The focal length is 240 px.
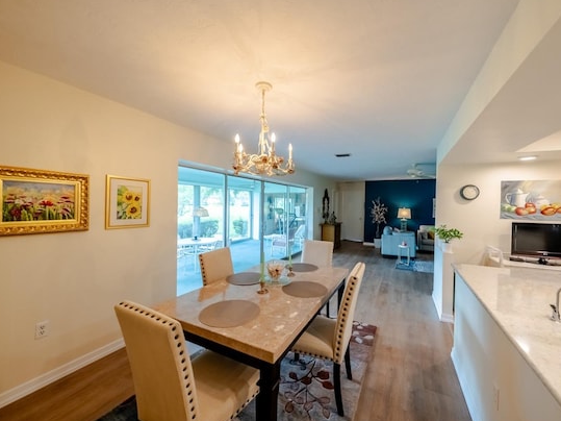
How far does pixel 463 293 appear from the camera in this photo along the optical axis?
6.61ft

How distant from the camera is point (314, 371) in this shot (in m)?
2.08

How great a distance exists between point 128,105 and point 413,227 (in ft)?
26.1

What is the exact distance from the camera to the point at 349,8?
106 cm

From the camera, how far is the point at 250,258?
189 inches

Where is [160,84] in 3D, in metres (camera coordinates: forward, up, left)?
(1.89, 0.98, 0.93)

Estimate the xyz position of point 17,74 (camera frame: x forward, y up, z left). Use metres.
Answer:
(1.76, 0.96, 1.84)

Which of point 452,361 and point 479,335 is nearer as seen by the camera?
point 479,335

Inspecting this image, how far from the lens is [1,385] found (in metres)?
1.78

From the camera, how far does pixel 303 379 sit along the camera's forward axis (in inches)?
78.1

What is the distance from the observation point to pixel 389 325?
2866 millimetres

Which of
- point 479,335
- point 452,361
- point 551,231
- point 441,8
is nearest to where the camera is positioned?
point 441,8

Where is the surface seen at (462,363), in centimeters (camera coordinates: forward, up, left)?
(191, -126, -152)

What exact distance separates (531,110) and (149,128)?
314 centimetres

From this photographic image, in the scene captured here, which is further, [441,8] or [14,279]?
[14,279]

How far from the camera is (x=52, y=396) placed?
1.86 metres

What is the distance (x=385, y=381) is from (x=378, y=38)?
2.47 meters

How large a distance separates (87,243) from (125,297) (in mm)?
648

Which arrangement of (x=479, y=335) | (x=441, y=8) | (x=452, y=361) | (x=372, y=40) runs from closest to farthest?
(x=441, y=8), (x=372, y=40), (x=479, y=335), (x=452, y=361)

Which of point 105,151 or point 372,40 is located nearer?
point 372,40

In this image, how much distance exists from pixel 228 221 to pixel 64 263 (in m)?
2.10

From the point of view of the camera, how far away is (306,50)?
1.38 meters

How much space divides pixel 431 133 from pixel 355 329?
2.53 meters
